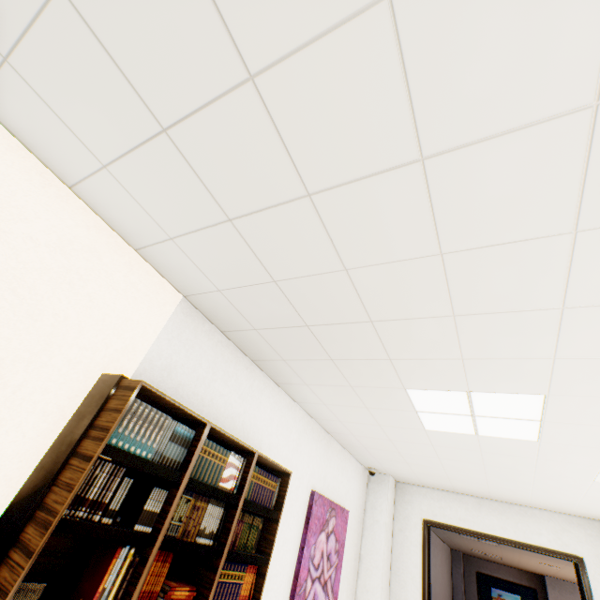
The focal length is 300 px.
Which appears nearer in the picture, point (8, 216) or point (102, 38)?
point (102, 38)

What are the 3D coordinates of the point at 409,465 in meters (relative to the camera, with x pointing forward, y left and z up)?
(4.56, -1.66, -2.52)

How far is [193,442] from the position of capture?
1949mm

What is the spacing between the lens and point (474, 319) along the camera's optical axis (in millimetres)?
1770

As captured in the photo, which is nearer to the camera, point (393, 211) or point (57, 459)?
point (393, 211)

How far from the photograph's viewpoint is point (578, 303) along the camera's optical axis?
1.49 m

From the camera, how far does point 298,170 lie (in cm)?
133

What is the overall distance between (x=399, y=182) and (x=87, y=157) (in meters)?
1.59

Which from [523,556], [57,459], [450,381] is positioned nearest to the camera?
[57,459]

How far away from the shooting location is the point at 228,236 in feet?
5.80

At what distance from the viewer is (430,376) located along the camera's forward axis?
2.40 metres

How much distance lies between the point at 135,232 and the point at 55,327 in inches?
28.3

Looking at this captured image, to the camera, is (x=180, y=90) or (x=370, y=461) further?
(x=370, y=461)

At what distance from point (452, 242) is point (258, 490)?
2.37m

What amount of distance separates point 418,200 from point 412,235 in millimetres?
192

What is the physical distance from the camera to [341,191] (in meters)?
1.36

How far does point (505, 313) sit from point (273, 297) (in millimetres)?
1412

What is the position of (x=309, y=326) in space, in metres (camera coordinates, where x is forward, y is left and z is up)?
(2.29, -0.08, -0.20)

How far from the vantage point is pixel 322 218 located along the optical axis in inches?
59.0

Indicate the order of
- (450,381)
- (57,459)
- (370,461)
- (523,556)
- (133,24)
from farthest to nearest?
(523,556), (370,461), (450,381), (57,459), (133,24)

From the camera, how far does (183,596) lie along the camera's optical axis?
1.82m

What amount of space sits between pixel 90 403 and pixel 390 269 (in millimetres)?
1833

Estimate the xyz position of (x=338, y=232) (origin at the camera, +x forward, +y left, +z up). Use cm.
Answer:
(154, -20, 35)
